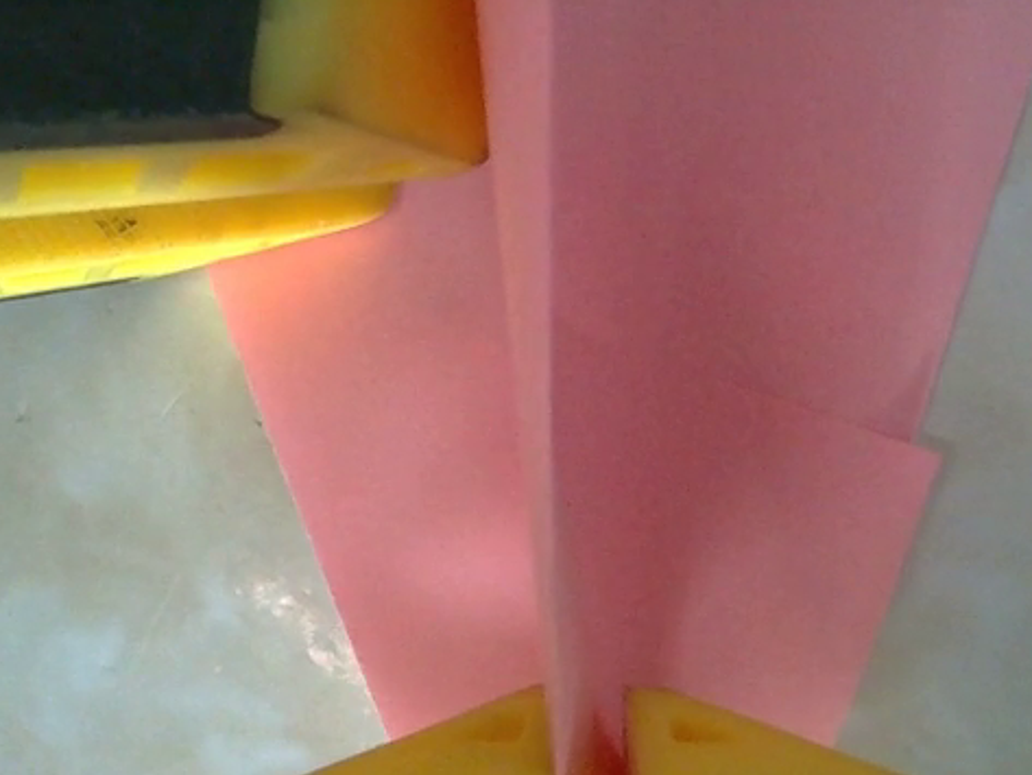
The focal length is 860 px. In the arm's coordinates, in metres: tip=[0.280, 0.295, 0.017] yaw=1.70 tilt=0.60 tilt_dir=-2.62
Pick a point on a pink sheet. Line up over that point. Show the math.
Pink sheet: at (760, 77)
Going straight down, the gripper lands at: (615, 710)
Gap right in the picture ≈ 0.019 m
Gap up in the picture ≈ 0.072 m
Picture right, in the arm's axes = (cos(yaw), sin(yaw)) = (cos(1.70), sin(1.70)) = (-0.129, 0.992)
Picture up, in the arm's axes = (-sin(yaw), cos(yaw)) = (-0.992, -0.129)
Move = gap right * picture right + gap up * picture up = 0.019 * (-0.129, 0.992) + 0.072 * (-0.992, -0.129) = (-0.074, 0.010) m
Target = tip + move = (0.280, 0.295) + (-0.074, 0.010) = (0.206, 0.305) m
Length of the move = sqrt((-0.074)^2 + 0.010^2) = 0.075 m
Already lined up (within 0.02 m)? 0.075 >= 0.02, so no
